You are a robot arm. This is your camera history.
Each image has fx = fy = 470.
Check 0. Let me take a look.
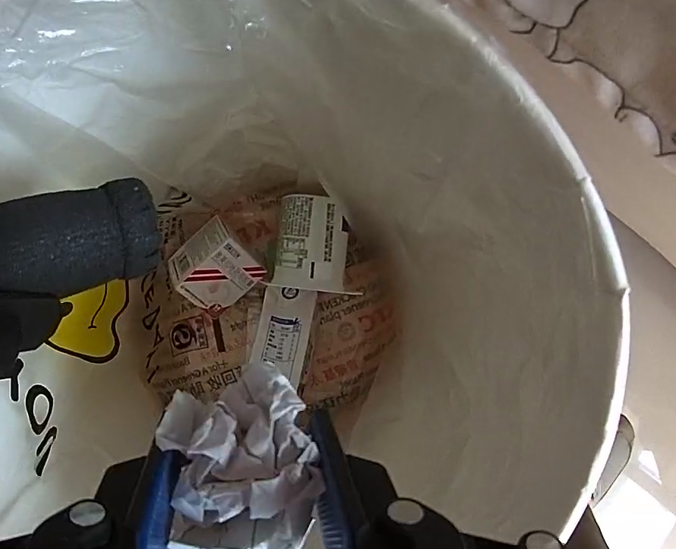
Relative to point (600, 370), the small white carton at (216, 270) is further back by 232 millimetres.
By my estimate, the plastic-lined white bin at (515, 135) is 101 millimetres from the camera.
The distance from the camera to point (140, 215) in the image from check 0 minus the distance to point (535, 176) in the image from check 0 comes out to 21 millimetres.
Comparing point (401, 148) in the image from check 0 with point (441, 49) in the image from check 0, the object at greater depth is point (401, 148) in the image from check 0.
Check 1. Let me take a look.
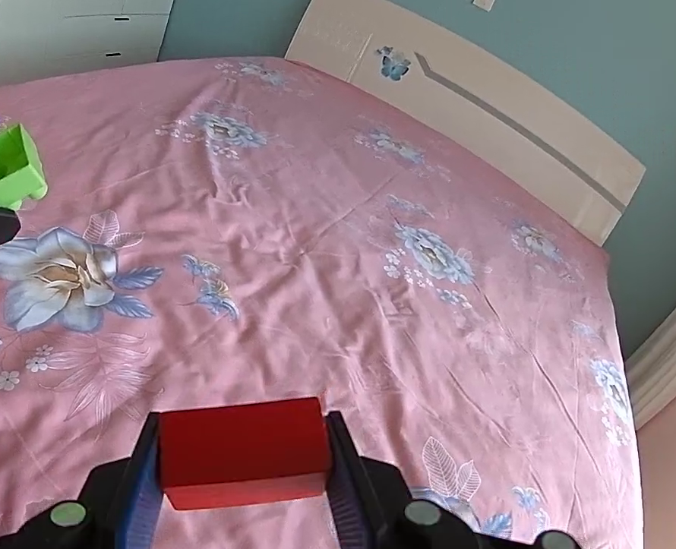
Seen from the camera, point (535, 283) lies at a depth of 1288 millimetres.
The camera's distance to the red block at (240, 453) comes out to 101 millimetres.
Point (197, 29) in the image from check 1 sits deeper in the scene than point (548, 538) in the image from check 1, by 2360 millimetres.
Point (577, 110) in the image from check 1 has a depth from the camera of 1873 millimetres.
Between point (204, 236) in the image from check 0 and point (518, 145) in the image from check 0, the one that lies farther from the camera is point (204, 236) in the image from check 0.
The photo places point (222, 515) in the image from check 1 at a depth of 416 millimetres.
